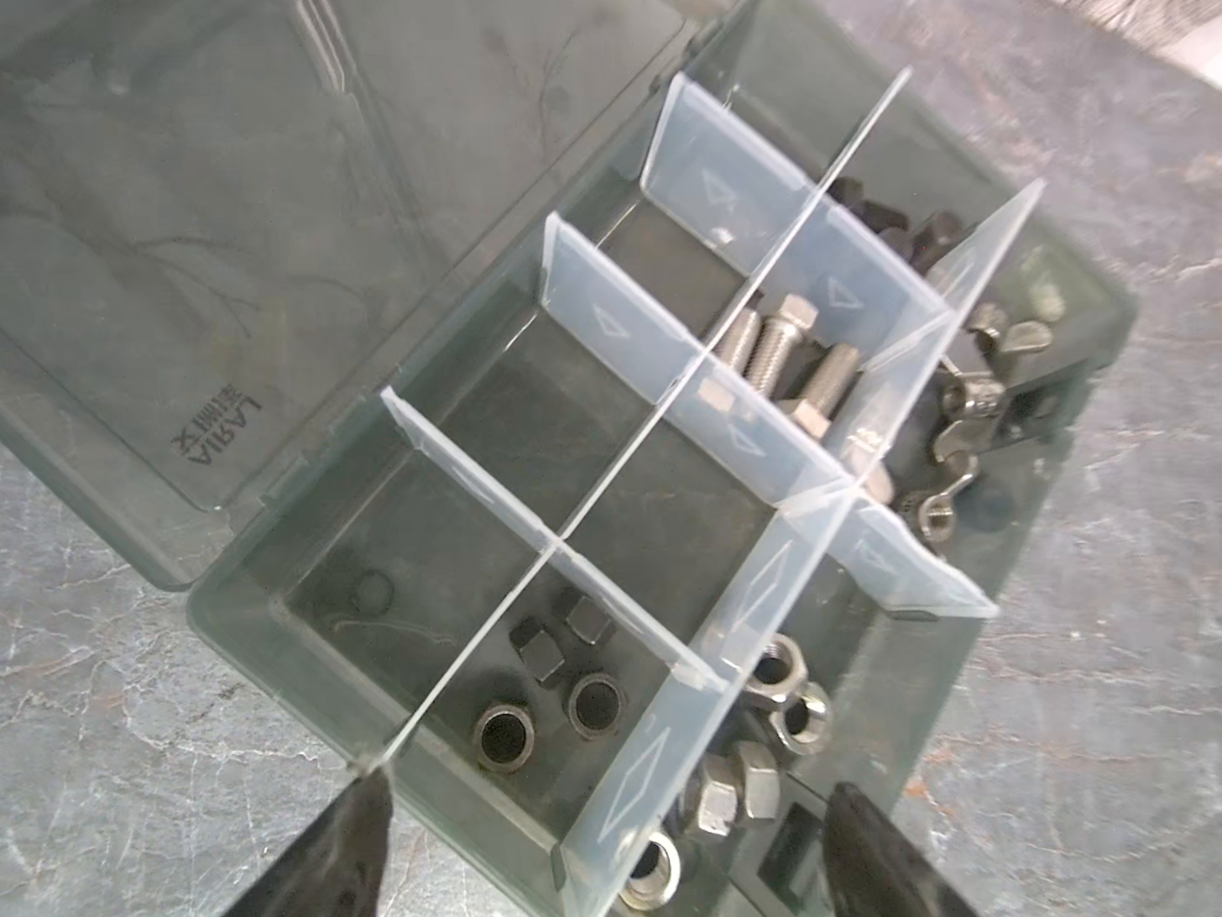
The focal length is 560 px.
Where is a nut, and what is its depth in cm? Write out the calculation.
Pixel: (780, 675)
Endpoints: (762, 709), (795, 643)
Size in the image = sqrt((795 - 762)**2 + (709 - 643)**2) = 74 px
Actual size ~ 2.5 cm
Depth = focal length * actual size / size in the image = 560 * 2.5 / 74 = 18.9 cm
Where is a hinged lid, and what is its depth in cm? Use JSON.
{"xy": [164, 206], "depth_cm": 20.8}
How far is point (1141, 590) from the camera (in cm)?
26.2
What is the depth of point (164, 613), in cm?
18.8
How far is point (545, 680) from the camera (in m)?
0.190
